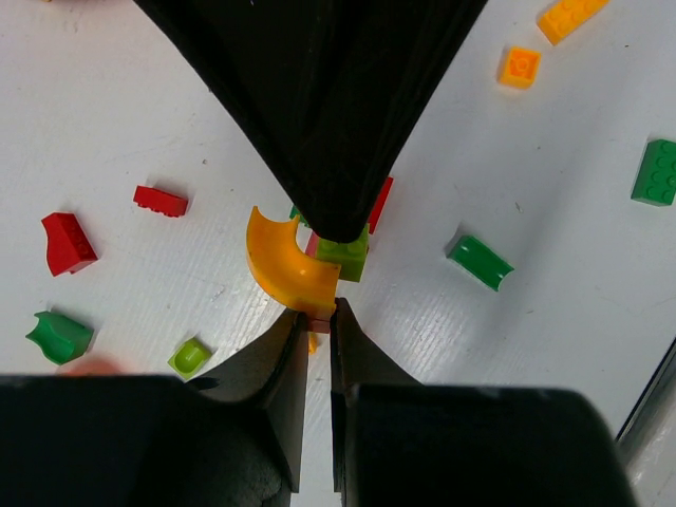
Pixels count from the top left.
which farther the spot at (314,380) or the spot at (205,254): The spot at (205,254).
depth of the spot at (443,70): 3.1 in.
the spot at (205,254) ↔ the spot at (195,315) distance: 1.5 in.
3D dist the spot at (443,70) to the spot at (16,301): 11.2 in.
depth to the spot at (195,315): 9.6 in.
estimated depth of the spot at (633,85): 8.7 in.
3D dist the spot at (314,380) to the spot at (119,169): 8.7 in.
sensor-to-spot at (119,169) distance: 9.6 in.
